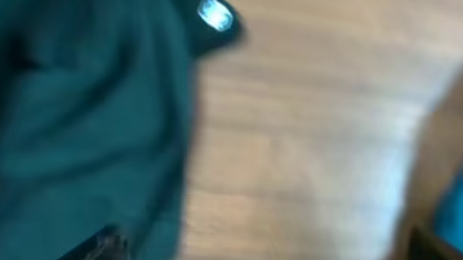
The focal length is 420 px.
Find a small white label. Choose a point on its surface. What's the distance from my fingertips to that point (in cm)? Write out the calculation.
Where the fingertips would meet: pixel (266, 245), depth ~ 9.5 cm
Small white label: pixel (213, 12), depth ~ 32.4 cm
Forward = object depth - fingertip depth = 32.4 - 9.5 = 22.9 cm
Right of the fingertips ~ -4.3 cm
Down from the fingertips ~ -10.0 cm
Distance = sqrt(forward**2 + right**2 + down**2) = sqrt(22.9**2 + (-4.3)**2 + (-10.0)**2) = 25.4 cm
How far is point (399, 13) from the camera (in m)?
0.390
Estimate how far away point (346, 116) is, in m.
0.371
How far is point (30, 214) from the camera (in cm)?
26.8
